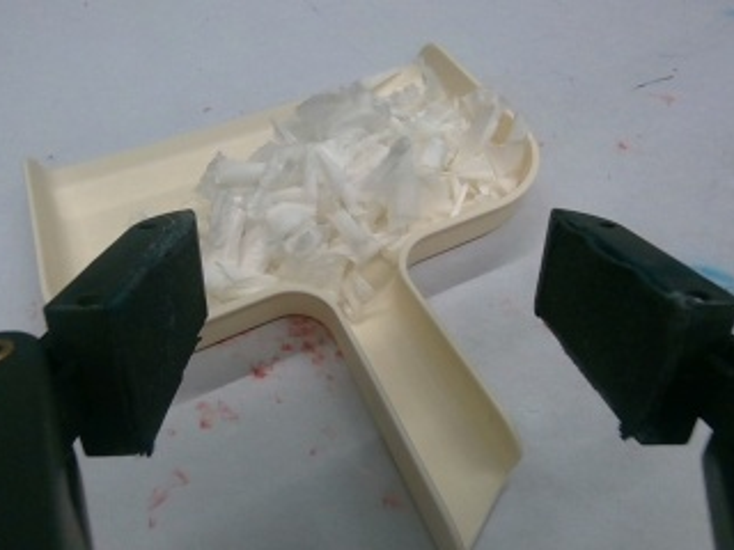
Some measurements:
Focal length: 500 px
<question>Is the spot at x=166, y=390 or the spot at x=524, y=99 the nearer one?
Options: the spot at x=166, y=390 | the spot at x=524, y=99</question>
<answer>the spot at x=166, y=390</answer>
